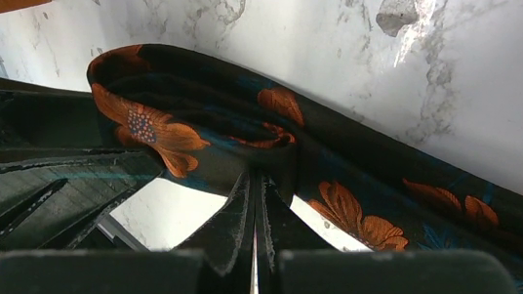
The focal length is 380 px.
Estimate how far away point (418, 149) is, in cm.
11.5
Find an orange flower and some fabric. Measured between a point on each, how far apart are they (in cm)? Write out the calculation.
Orange flower: pixel (147, 126), depth ≈ 14.1 cm
Fabric: pixel (212, 117), depth ≈ 14.5 cm
Offset across the image ≈ 2.4 cm
Depth offset = 14.5 - 14.1 = 0.4 cm
Total distance = sqrt(offset across the image^2 + depth offset^2) = sqrt(2.4^2 + 0.4^2) = 2.4 cm
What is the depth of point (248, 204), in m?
0.108
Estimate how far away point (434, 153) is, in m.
0.114
